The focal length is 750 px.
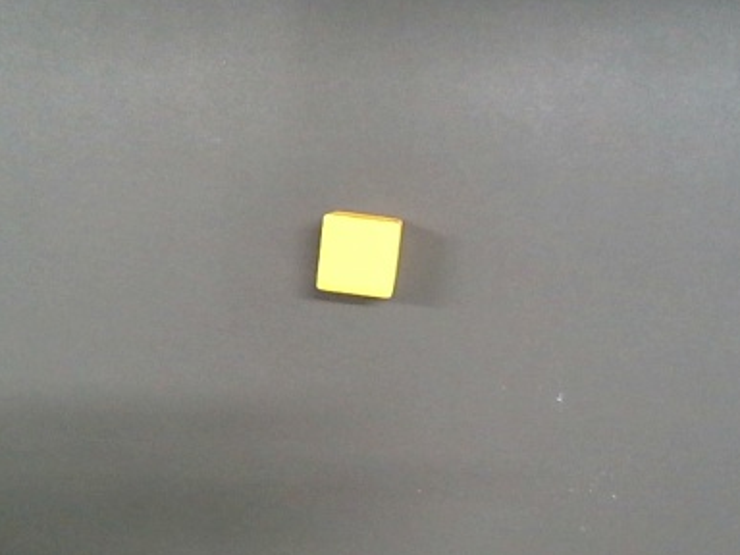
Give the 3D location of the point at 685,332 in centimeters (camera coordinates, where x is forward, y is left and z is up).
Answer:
(53.4, -22.7, -4.0)

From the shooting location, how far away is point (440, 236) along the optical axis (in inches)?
21.15

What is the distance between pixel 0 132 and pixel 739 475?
0.598 metres

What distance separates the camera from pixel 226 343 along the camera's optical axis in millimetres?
554

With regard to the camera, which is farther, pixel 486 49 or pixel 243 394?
pixel 243 394

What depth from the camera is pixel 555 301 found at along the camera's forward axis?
0.537 m

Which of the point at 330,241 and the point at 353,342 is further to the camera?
the point at 353,342

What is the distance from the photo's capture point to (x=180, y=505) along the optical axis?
570 mm

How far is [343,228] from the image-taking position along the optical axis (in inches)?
19.49

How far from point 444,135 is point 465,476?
9.88 inches

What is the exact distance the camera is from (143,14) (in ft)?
1.751

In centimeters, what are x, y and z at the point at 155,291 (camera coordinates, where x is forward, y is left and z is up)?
(55.3, 15.9, -1.1)

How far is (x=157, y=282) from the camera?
1.813 feet

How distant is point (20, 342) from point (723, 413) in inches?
20.80

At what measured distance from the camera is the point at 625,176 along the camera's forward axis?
526mm

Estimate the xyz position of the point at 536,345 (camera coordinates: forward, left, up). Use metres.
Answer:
(0.541, -0.121, -0.050)

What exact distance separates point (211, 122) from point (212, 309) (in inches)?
5.27

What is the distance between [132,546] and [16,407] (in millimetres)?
141

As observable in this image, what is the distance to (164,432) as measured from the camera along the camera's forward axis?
56.4cm

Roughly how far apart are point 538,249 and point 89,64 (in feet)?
1.128
